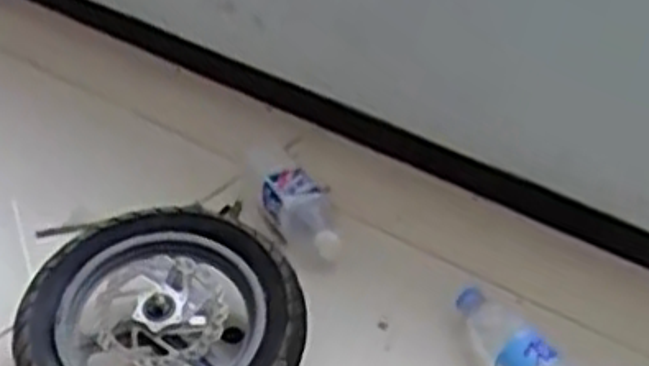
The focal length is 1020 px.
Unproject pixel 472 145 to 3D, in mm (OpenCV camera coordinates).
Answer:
(174, -44, 1197)

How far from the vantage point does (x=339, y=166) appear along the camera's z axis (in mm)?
1304

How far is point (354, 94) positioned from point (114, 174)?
1.276ft

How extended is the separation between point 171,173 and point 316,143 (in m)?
0.19

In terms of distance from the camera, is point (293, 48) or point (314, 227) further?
point (293, 48)

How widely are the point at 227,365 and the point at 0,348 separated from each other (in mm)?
238

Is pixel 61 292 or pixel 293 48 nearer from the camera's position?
pixel 61 292

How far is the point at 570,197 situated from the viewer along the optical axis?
3.880 feet

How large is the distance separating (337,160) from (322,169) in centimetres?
2.3

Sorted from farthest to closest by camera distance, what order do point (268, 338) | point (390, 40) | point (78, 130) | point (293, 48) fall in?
point (78, 130), point (293, 48), point (390, 40), point (268, 338)

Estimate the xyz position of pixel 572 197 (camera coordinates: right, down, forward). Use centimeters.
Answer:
(29.0, 1.7, 118.4)

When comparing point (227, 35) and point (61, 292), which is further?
point (227, 35)

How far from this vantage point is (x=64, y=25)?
1487 mm

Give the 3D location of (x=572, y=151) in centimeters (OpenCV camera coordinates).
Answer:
(25.3, -3.2, 103.6)

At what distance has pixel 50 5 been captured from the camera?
4.865ft

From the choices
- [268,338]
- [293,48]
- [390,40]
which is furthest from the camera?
[293,48]

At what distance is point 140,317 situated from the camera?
1008 mm

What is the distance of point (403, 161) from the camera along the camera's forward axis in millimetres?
1306

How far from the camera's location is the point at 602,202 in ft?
3.74

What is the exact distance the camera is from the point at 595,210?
46.35 inches

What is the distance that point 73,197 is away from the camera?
156.3 centimetres

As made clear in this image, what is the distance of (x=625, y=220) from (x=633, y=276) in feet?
0.21

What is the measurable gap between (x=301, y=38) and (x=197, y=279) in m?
0.38
